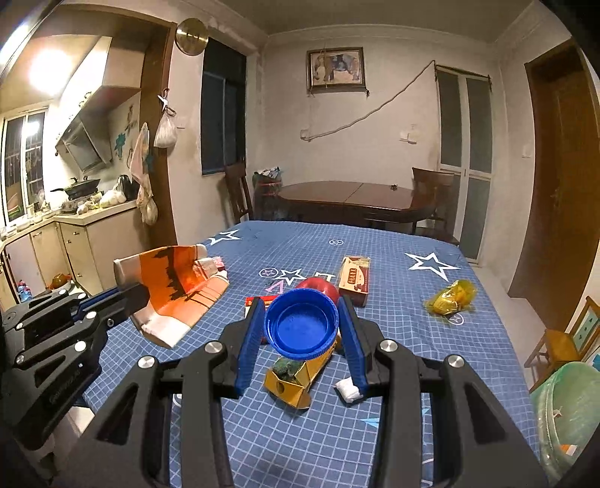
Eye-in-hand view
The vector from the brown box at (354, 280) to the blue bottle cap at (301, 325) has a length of 0.301 m.
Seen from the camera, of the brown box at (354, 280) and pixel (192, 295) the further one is the brown box at (354, 280).
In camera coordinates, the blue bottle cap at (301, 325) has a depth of 0.118 m.
